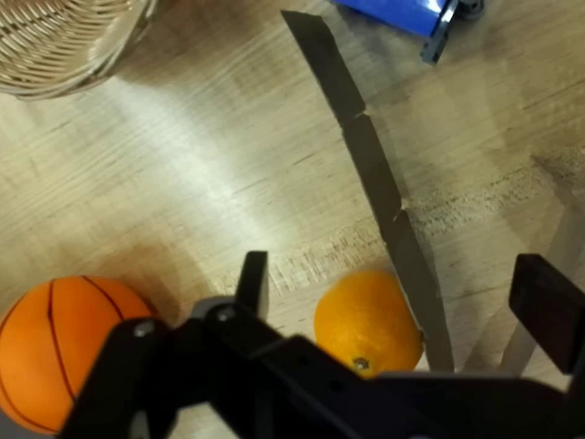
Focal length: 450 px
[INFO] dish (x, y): <41, 54>
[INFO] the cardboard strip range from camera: 208 mm
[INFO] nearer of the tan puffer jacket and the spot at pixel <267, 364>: no tan puffer jacket visible
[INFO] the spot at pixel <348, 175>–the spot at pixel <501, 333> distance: 118 mm
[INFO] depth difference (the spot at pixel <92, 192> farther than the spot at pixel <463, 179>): 70 mm
